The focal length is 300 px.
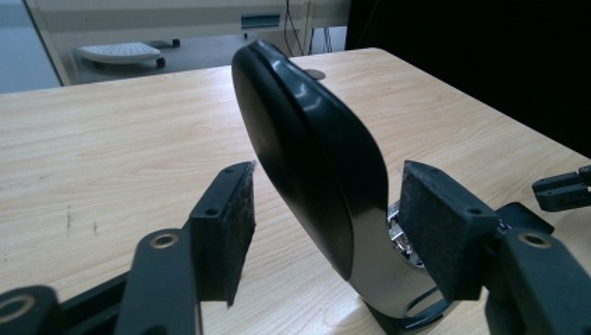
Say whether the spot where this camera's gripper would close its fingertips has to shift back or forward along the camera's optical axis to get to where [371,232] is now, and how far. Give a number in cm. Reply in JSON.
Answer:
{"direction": "back", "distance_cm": 2.6}

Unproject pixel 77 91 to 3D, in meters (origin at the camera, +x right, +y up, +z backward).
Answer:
(-0.328, 0.114, -0.449)

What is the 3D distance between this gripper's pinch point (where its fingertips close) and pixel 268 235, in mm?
192

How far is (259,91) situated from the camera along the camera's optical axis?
0.254ft

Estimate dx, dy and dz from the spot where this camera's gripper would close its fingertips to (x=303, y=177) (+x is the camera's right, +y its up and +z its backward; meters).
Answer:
(-0.008, 0.005, 0.035)

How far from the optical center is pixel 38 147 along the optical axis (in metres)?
0.350

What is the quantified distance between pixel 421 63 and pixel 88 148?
4.380ft

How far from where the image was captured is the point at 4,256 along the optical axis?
0.814 ft

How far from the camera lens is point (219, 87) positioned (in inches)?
19.75

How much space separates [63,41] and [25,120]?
3.548ft

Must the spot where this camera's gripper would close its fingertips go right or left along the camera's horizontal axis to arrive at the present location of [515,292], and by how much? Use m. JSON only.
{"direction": "right", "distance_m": 0.032}

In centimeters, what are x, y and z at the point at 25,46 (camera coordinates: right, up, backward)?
(-97.7, 43.5, -108.6)

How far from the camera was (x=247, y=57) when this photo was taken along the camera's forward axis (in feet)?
0.266

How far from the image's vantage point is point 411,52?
1.358 metres

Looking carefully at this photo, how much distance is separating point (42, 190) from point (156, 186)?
0.355ft

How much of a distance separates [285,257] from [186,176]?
0.489ft

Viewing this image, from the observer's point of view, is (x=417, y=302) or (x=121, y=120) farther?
(x=121, y=120)

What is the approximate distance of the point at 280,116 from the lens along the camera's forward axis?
7.5 cm

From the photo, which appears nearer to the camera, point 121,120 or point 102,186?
point 102,186

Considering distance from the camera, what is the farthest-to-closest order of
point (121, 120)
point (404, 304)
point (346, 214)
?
1. point (121, 120)
2. point (404, 304)
3. point (346, 214)

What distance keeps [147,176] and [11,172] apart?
136mm

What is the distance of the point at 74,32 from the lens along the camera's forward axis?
3.917 feet

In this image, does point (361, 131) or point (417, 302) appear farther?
point (417, 302)

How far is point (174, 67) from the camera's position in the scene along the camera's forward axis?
5.994 ft

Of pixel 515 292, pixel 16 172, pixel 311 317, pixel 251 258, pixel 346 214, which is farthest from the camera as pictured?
pixel 16 172

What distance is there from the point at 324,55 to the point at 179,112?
366 millimetres

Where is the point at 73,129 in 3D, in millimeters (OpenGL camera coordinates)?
(-283, 49, -381)
